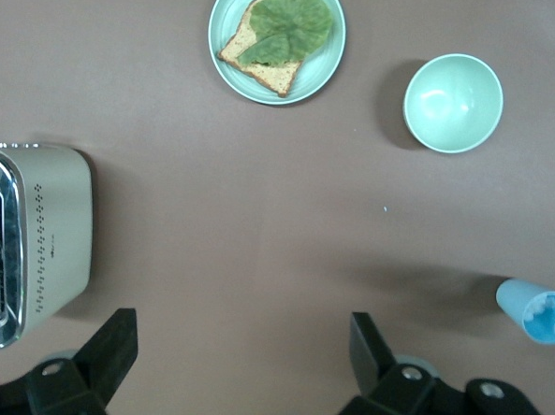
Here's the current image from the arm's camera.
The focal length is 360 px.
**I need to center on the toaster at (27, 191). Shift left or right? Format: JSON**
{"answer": "left"}

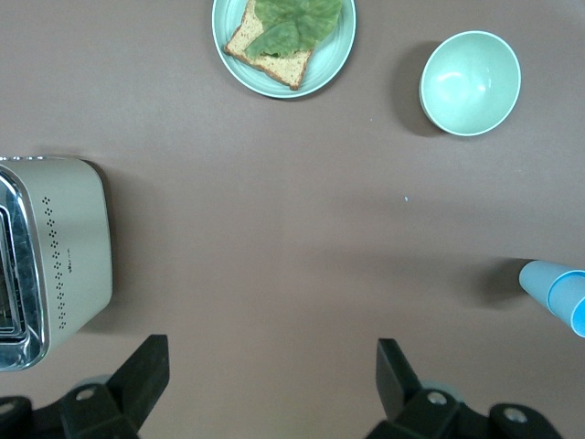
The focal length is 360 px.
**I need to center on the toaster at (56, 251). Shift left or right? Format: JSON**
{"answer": "left"}

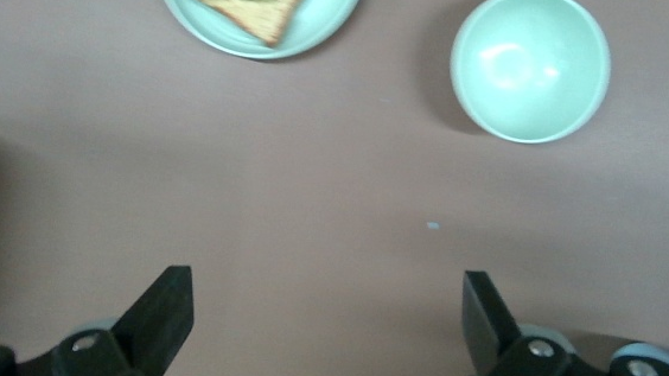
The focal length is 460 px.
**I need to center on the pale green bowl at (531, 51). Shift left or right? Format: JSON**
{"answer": "right"}

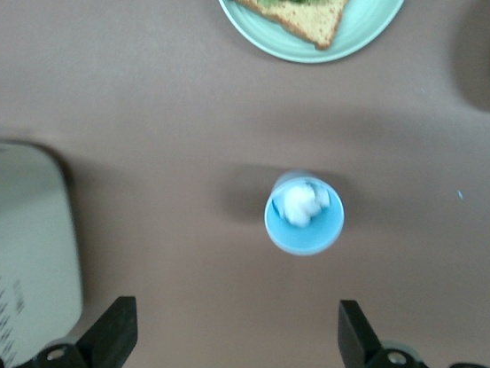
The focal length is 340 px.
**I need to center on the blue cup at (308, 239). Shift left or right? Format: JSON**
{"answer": "right"}

